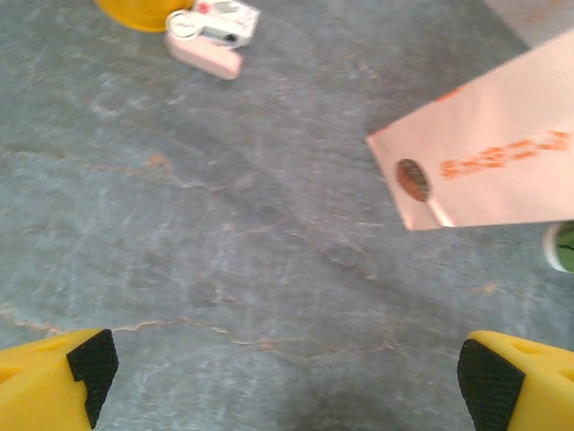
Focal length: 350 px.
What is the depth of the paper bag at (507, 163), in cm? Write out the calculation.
Real size ≈ 10.9 cm
Edge pixels: (467, 84), (537, 221)
Apparent size = sqrt((537 - 467)^2 + (221 - 84)^2) = 154 px
Distance = focal length * real size / apparent size = 350 * 10.9 / 154 = 24.8 cm
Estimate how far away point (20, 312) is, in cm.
24.9
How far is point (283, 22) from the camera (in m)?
0.357
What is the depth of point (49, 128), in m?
0.271
